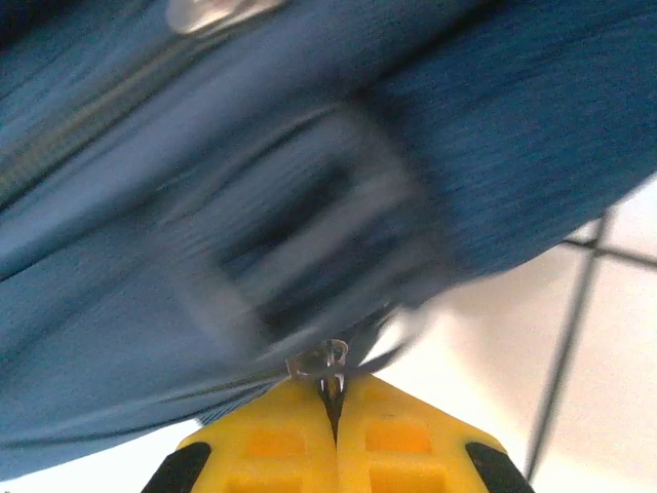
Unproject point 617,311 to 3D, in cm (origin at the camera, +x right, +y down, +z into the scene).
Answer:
(10.0, 2.1, 13.9)

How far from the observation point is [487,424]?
0.140 m

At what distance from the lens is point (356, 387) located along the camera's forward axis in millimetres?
83

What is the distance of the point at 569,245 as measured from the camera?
0.484ft

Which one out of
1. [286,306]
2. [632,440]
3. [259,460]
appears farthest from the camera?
[632,440]

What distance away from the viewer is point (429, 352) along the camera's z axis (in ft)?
0.497

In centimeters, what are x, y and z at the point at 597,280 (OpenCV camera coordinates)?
(9.6, 1.1, 14.3)

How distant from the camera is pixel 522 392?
0.140m

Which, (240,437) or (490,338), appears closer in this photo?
(240,437)

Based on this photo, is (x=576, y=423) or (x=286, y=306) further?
(x=576, y=423)

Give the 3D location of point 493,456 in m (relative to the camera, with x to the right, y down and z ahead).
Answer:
(0.024, 0.030, 0.059)

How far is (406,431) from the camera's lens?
7.0 cm

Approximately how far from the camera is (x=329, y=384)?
0.084 m

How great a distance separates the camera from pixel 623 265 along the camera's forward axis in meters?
0.142

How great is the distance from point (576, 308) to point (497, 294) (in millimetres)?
26

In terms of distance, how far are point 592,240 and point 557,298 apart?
0.083ft

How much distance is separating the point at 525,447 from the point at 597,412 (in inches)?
1.04

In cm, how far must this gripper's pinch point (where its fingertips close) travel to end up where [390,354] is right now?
6.6

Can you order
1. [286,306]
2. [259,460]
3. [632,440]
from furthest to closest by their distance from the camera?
[632,440] > [286,306] > [259,460]

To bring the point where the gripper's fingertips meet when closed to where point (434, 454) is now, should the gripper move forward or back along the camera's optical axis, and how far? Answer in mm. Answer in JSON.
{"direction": "back", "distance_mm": 32}

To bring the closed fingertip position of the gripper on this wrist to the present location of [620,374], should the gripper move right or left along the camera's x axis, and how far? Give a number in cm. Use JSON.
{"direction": "right", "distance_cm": 9.6}

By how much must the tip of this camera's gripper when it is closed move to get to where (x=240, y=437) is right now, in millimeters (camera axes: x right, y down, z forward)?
(-17, -4, -26)

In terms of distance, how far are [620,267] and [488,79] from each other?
10.2 centimetres

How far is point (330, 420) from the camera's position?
71 mm
